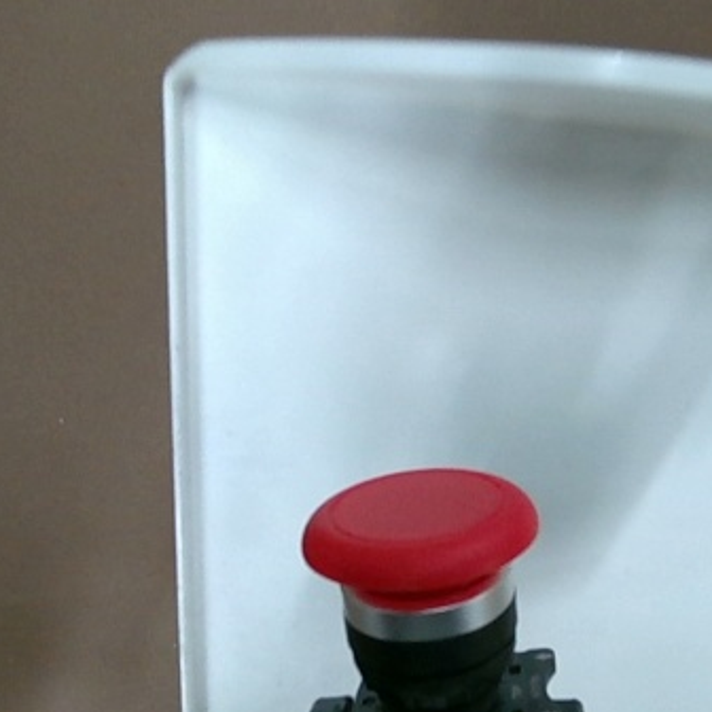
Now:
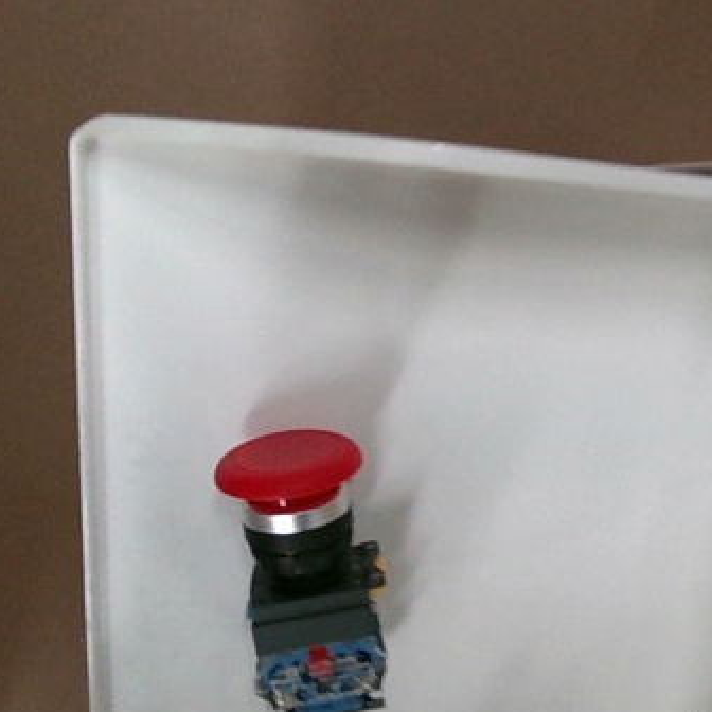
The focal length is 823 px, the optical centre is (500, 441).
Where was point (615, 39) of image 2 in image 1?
out of view
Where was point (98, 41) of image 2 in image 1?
out of view
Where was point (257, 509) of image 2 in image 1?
moved
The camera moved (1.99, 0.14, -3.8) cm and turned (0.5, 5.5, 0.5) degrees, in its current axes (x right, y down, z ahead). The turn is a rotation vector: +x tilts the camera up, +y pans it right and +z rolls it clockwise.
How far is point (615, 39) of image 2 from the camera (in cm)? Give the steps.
Same point in image 1: out of view, so can't triangulate
Estimated depth ≈ 36.3 cm
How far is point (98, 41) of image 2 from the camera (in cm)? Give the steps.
Same point in image 1: out of view, so can't triangulate
Estimated depth ≈ 31.7 cm
